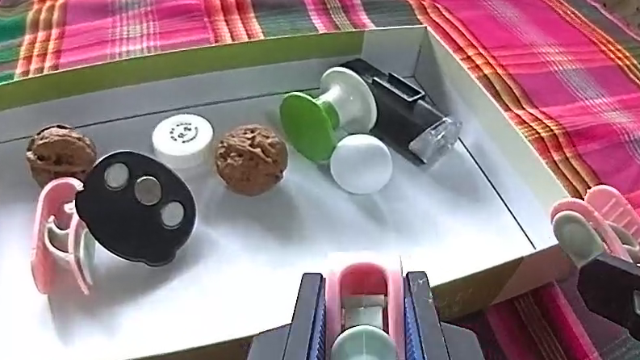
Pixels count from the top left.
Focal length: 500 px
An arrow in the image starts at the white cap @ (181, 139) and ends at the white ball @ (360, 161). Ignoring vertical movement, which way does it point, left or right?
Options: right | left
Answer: right
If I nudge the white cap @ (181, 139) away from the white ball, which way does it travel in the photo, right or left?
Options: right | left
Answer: left
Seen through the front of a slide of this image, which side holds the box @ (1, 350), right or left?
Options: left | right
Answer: left
